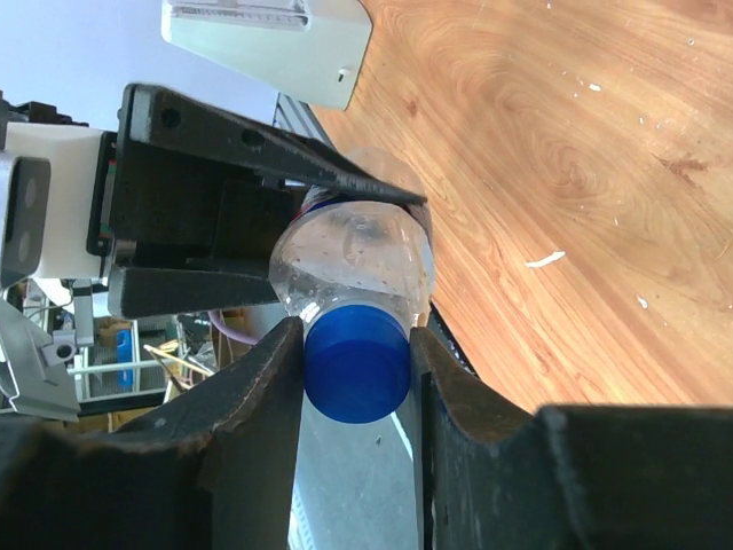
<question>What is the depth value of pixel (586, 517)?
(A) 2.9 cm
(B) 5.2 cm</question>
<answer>A</answer>
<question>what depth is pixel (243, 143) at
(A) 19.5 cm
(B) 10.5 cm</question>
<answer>A</answer>
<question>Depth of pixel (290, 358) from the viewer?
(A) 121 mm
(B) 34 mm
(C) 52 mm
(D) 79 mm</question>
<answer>A</answer>
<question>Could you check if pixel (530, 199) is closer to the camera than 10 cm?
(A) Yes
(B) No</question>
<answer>B</answer>
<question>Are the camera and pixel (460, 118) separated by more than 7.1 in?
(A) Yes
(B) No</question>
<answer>A</answer>
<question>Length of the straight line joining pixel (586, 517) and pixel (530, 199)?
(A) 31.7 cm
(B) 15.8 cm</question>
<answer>A</answer>
